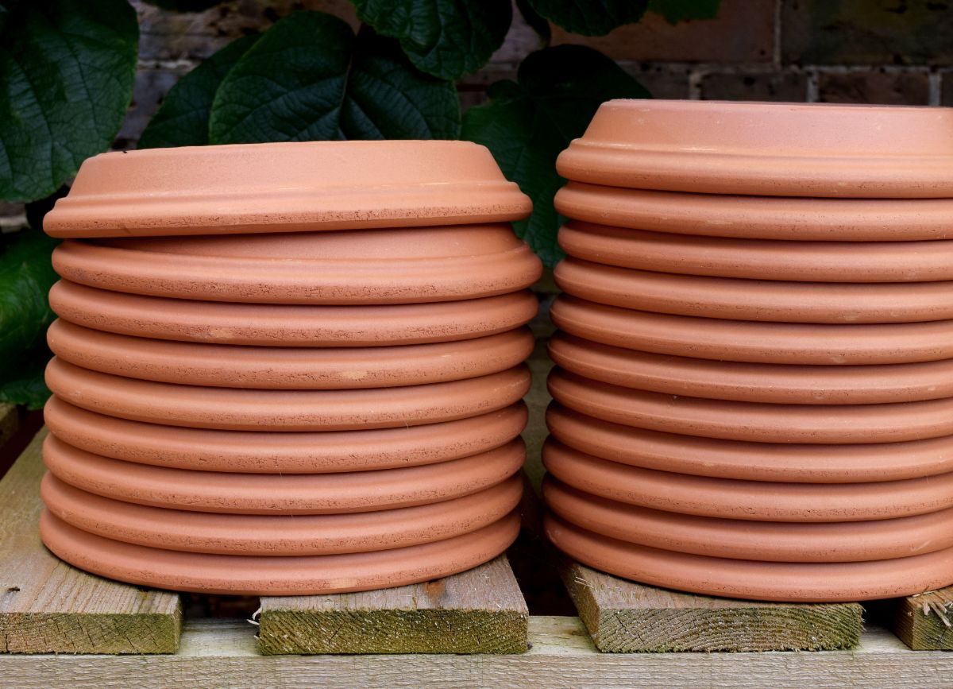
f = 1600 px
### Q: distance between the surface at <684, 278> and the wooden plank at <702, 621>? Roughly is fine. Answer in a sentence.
Going straight from the surface at <684, 278> to the wooden plank at <702, 621> covers 0.13 m.

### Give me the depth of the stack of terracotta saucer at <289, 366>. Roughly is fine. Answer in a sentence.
The stack of terracotta saucer at <289, 366> sits 0.58 m from the camera.

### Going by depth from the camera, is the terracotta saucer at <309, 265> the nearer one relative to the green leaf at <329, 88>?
yes

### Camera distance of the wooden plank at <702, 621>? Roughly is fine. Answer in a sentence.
The camera sees the wooden plank at <702, 621> at a depth of 0.60 m.

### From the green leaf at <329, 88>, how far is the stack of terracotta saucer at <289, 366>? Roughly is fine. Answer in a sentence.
As the crow flies, the green leaf at <329, 88> to the stack of terracotta saucer at <289, 366> is 0.32 m.

